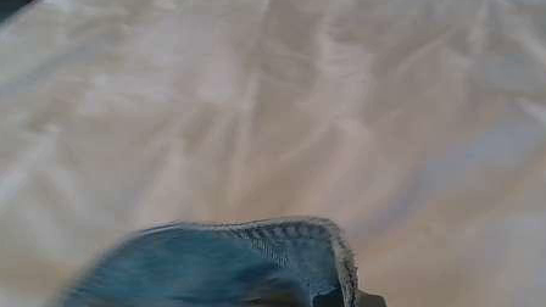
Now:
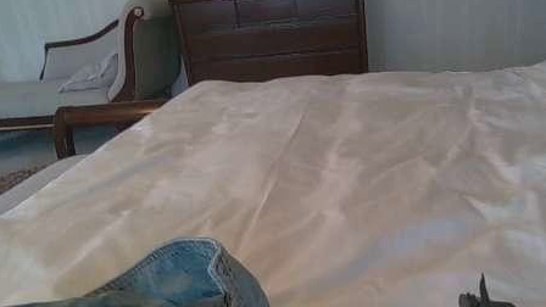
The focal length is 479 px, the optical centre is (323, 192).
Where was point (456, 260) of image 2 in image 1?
[530, 192]
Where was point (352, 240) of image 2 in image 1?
[387, 166]
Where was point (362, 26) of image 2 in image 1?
out of view
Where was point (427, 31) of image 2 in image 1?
out of view
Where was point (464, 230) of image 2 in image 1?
[528, 148]
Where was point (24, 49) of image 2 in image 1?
out of view
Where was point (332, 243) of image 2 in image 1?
[359, 170]
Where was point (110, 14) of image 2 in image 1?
out of view
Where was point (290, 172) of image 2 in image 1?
[275, 64]
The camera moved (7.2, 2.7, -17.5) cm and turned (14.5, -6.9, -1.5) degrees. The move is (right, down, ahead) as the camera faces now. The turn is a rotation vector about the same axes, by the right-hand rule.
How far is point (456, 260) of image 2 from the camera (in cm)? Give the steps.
Match in image 1: (530, 192)
Lens distortion: small
With the camera's turn undone = (530, 192) rotated by (-14.5, 6.9, 1.5) degrees = (610, 327)
Shift in x = 610 − 456 = 154 px
Pixels from centre = 610 − 323 = 287 px
Depth = (focal length × move right − pixels from centre × move ahead) ÷ shift = (479 × 7.2 − 287 × (-17.5)) ÷ 154 = (3448.8 − (-5022.5)) ÷ 154 = 8471.3 ÷ 154 = 55.0 cm
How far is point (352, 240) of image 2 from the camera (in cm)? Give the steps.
Match in image 1: (387, 166)
Lens distortion: small
With the camera's turn undone = (387, 166) rotated by (-14.5, 6.9, 1.5) degrees = (448, 292)
Shift in x = 448 − 352 = 96 px
Pixels from centre = 448 − 323 = 125 px
Depth = (focal length × move right − pixels from centre × move ahead) ÷ shift = (479 × 7.2 − 125 × (-17.5)) ÷ 96 = (3448.8 − (-2187.5)) ÷ 96 = 5636.3 ÷ 96 = 58.7 cm
